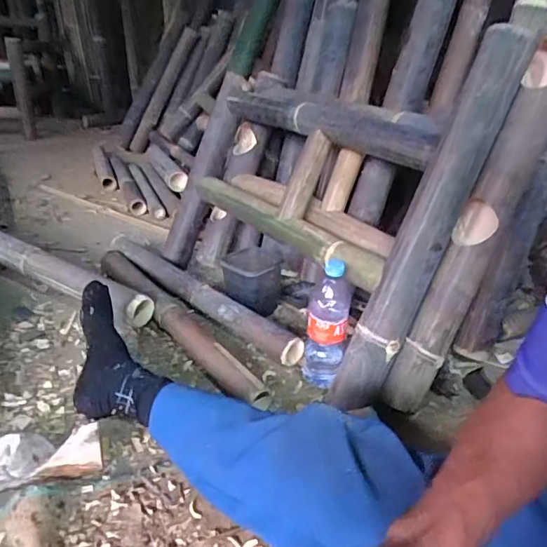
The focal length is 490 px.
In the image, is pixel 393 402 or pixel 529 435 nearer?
pixel 529 435

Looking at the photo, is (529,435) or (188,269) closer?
(529,435)

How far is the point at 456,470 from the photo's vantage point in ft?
1.18

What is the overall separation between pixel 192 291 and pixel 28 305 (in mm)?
368

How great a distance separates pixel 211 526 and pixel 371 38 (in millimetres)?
1038

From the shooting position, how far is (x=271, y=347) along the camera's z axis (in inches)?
36.44

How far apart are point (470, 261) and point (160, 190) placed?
1125 mm

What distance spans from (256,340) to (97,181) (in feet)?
4.00

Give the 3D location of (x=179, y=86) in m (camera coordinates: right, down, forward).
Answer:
(-0.403, -0.799, 2.107)

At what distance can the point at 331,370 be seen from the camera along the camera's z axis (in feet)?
2.86

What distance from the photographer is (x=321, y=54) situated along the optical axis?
117.3cm

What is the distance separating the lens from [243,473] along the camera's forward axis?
1.959ft

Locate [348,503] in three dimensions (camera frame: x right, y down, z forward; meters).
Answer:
(0.079, 0.240, 0.516)

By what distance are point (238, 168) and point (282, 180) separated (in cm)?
11.1

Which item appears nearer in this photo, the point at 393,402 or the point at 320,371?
the point at 393,402

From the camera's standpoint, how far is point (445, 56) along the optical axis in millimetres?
969

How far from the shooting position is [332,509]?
0.52 m

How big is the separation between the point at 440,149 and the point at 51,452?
0.71m

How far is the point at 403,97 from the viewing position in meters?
0.94

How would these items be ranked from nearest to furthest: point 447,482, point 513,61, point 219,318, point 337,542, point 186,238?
point 447,482, point 337,542, point 513,61, point 219,318, point 186,238

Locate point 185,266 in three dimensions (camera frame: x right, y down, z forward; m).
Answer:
(-0.221, -0.018, 1.236)

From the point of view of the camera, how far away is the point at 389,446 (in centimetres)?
53.7

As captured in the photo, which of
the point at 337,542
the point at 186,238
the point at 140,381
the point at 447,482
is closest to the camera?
the point at 447,482
